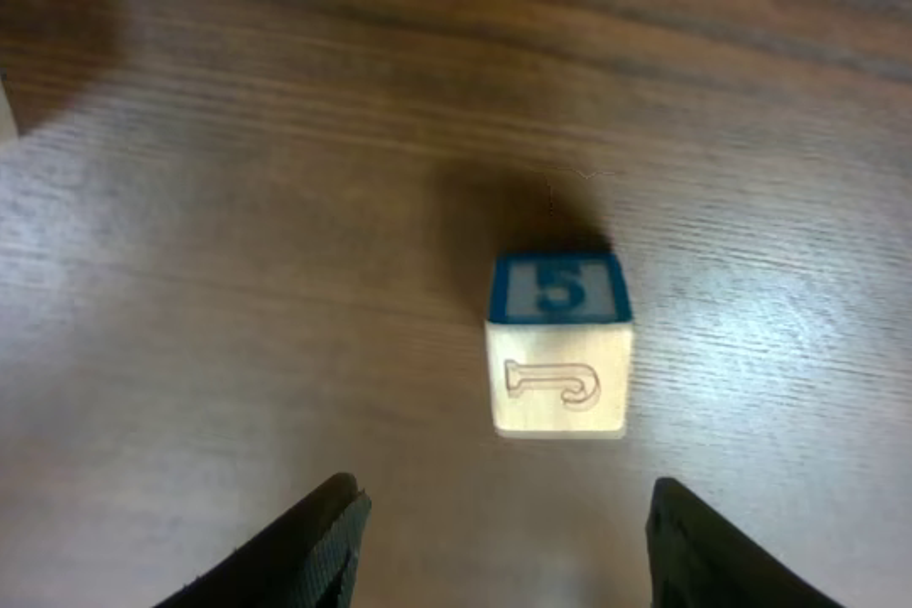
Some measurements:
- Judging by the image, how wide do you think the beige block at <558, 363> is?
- About 0.028 metres, judging by the image.
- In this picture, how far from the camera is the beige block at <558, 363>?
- Maybe 0.114 metres.
